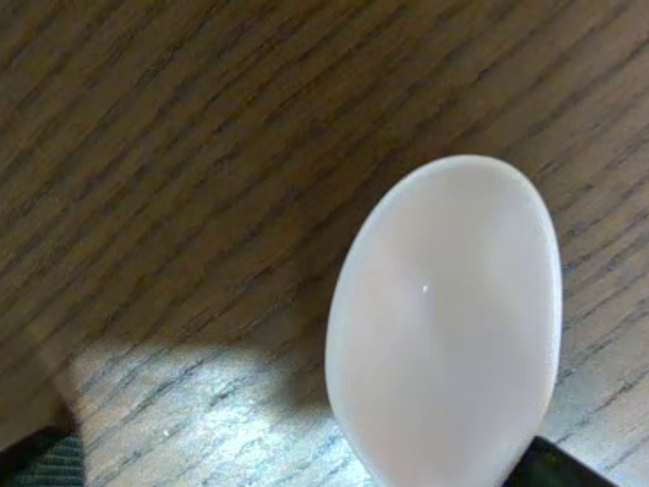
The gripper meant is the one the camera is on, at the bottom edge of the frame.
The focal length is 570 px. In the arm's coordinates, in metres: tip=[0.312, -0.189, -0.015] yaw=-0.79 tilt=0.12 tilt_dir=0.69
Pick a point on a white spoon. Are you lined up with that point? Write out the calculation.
White spoon: at (445, 309)
Going straight down, the gripper lands at: (288, 475)
Gap right in the picture ≈ 0.020 m
Gap up in the picture ≈ 0.033 m
Picture right, in the arm's axes = (cos(yaw), sin(yaw)) = (cos(-0.79), sin(-0.79)) = (0.704, -0.710)
Picture up, in the arm's axes = (-sin(yaw), cos(yaw)) = (0.710, 0.704)
Move = gap right · picture right + gap up · picture up = 0.020 · (0.704, -0.710) + 0.033 · (0.710, 0.704) = (0.038, 0.009) m
New position = tip + move = (0.312, -0.189) + (0.038, 0.009) = (0.350, -0.180) m
Distance to move = √(0.038² + 0.009²) = 0.039 m
Lined up (within 0.02 m)? 0.039 ≥ 0.02, so no
